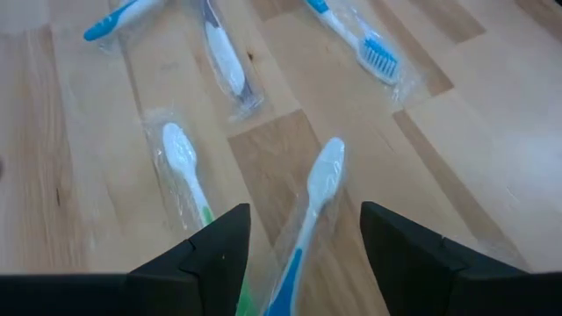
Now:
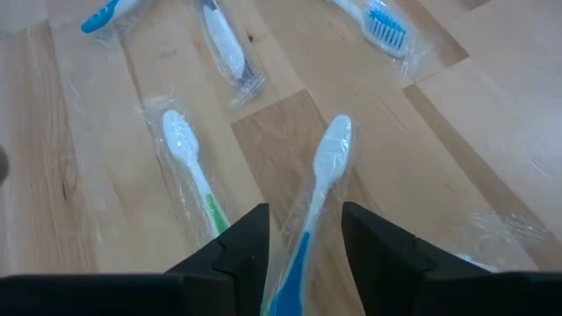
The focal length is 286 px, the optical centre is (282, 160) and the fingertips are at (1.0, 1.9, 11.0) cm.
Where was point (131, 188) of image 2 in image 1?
[126, 196]
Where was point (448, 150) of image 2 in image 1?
[433, 176]
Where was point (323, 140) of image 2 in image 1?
[317, 161]
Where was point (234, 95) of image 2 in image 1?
[232, 111]
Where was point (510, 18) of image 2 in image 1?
[492, 55]
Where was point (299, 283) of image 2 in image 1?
[290, 298]
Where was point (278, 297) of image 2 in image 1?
[270, 310]
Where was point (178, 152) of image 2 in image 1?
[177, 165]
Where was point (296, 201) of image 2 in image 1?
[289, 218]
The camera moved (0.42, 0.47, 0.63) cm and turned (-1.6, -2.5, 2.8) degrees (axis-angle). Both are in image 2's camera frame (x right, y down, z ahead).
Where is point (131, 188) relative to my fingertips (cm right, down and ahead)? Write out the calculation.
Same point in image 1: (126, 196)
Lens distortion: small
Without the rotation = (126, 196) rotated by (1.6, 2.5, -2.8) degrees = (144, 194)
Parallax in x = 144 - 131 = 13 px
Pixels from centre = 144 - 282 = -138 px
Depth = (focal length * move right - pixels from centre * move ahead) / parallax = (286 * 0.42 - (-138) * 0.63) / 13 = (120.12 - (-86.94)) / 13 = 207.06 / 13 = 15.9 cm
Right of the camera = (x - centre x) * depth / focal length = (131 - 282) * 15.9 / 286 = -8.4 cm
Down from the camera = (y - centre y) * depth / focal length = (188 - 160) * 15.9 / 286 = 1.6 cm
Offset = (right, down, depth) - fingertips = (-8.4, 1.6, 15.9) - (1.0, 1.9, 11.0) = (-9.4, -0.3, 4.9) cm
Between the fingers? no
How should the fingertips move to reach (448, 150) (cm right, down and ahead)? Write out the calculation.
Same point in image 1: (433, 176)
Lens distortion: small
Without the rotation = (433, 176) rotated by (1.6, 2.5, -2.8) degrees = (450, 160)
Parallax in y = 160 - 150 = 10 px
Pixels from centre = 160 - 160 = 0 px
Depth = (focal length * move down - pixels from centre * move ahead) / parallax = (286 * 0.47 - 0 * 0.63) / 10 = (134.42 - 0) / 10 = 134.42 / 10 = 13.4 cm
Right of the camera = (x - centre x) * depth / focal length = (448 - 282) * 13.4 / 286 = 7.8 cm
Down from the camera = (y - centre y) * depth / focal length = (150 - 160) * 13.4 / 286 = -0.5 cm
Offset = (right, down, depth) - fingertips = (7.8, -0.5, 13.4) - (1.0, 1.9, 11.0) = (6.8, -2.4, 2.4) cm
Between the fingers? no
